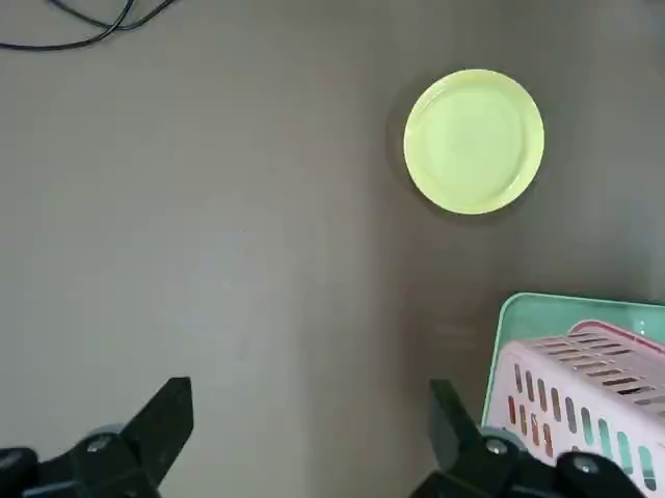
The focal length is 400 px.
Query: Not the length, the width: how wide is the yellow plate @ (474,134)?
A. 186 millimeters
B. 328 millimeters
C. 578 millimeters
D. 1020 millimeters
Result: A
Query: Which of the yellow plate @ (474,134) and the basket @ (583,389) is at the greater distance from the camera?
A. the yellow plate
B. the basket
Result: A
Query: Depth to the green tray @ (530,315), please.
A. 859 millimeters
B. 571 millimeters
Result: B
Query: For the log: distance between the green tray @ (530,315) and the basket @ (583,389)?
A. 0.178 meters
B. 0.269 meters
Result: B
